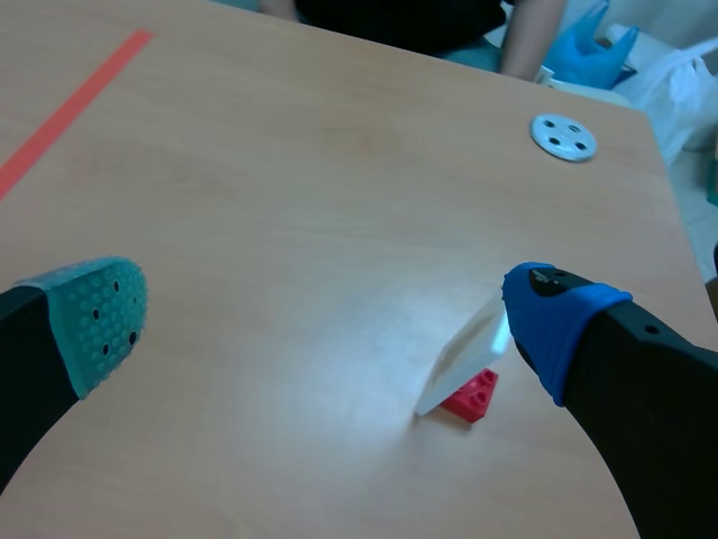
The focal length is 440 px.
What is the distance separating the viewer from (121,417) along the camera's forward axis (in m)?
0.264

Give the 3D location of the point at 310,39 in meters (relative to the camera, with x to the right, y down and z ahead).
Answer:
(-0.067, -0.273, 0.524)

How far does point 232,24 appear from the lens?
0.516 meters

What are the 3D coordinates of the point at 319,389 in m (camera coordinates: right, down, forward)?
(-0.031, 0.082, 0.295)

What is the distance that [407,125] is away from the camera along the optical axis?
466 millimetres

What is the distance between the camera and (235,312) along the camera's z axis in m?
0.315

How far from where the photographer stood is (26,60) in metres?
0.423

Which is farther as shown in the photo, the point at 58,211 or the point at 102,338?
the point at 58,211

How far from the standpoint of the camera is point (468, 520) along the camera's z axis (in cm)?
26.5

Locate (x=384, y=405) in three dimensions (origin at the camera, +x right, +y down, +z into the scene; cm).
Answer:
(1.2, 9.3, 29.6)

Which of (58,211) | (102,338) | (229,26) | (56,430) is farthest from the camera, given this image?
(229,26)

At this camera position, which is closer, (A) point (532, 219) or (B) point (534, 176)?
(A) point (532, 219)

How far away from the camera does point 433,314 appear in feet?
1.123

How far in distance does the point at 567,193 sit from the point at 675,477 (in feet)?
1.403

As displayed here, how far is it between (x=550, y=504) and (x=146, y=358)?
0.913 feet

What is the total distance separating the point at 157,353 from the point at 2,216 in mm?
169

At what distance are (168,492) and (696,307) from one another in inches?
17.62

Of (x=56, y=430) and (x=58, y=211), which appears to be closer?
(x=56, y=430)

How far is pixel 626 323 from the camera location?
77mm

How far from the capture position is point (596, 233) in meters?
0.425

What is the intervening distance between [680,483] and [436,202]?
1.169 ft

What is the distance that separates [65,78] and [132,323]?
17.14 inches

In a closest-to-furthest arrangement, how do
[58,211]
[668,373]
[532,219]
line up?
[668,373]
[58,211]
[532,219]
